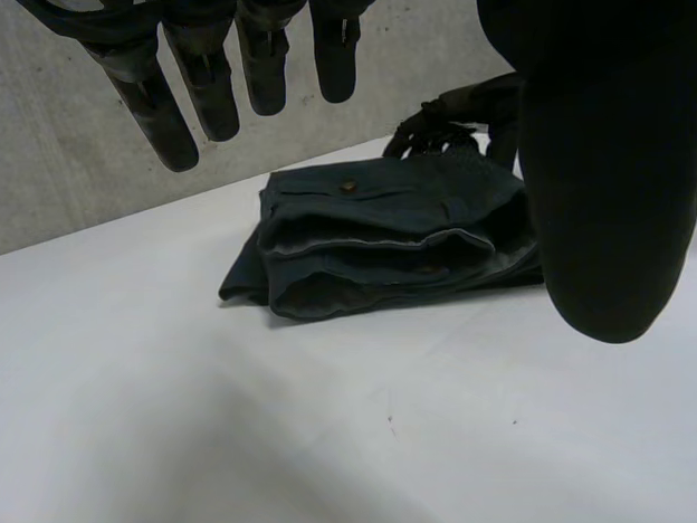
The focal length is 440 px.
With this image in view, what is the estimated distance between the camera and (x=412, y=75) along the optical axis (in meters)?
0.970

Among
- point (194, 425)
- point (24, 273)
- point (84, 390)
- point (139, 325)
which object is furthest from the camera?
point (24, 273)

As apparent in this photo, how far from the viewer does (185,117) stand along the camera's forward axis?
663 mm

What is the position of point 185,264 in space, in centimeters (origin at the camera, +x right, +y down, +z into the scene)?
(-15.9, 0.3, 43.1)

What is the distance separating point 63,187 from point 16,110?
0.332ft

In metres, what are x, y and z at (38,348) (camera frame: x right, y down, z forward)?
(-0.229, 0.064, 0.321)

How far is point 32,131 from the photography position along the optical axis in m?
0.545

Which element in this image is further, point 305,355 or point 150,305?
point 150,305

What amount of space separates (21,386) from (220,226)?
0.278 meters

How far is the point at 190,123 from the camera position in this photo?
0.669 meters

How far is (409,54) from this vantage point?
37.25 inches

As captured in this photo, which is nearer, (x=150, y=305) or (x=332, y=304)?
(x=332, y=304)

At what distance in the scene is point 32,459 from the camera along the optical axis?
222 millimetres

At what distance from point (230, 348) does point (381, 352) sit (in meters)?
0.101

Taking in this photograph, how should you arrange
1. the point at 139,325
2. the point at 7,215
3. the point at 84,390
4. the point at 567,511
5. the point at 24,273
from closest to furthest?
the point at 567,511
the point at 84,390
the point at 139,325
the point at 24,273
the point at 7,215

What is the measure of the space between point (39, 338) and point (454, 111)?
398mm

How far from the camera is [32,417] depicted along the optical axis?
0.252m

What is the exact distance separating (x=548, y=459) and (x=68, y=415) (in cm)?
25.5

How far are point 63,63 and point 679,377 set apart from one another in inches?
27.27

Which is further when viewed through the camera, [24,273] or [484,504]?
[24,273]

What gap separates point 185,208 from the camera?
2.057 ft

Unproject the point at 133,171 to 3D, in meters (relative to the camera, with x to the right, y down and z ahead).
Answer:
(-0.311, -0.130, 0.634)

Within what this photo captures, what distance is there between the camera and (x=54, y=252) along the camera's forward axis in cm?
53.3
